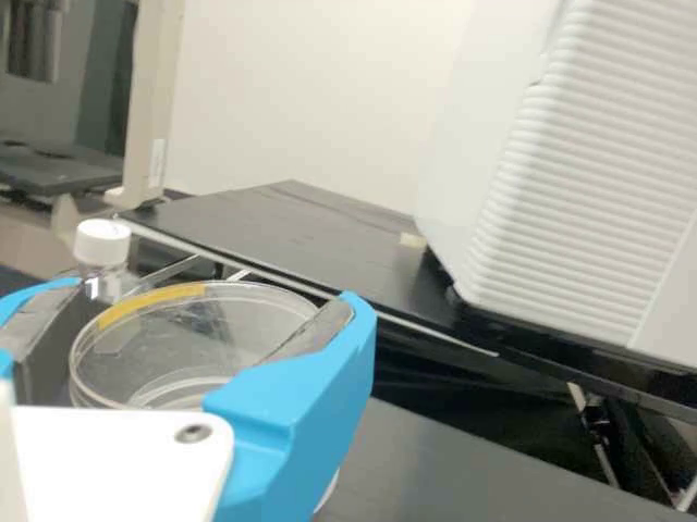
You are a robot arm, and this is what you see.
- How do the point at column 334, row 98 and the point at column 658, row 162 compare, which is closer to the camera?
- The point at column 658, row 162.
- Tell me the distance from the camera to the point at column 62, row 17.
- 46.3 cm.
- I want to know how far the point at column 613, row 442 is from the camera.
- 60.5 cm.
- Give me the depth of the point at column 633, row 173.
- 33.2 cm.
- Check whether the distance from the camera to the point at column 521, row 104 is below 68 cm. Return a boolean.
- True
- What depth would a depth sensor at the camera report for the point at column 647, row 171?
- 33.1 cm.
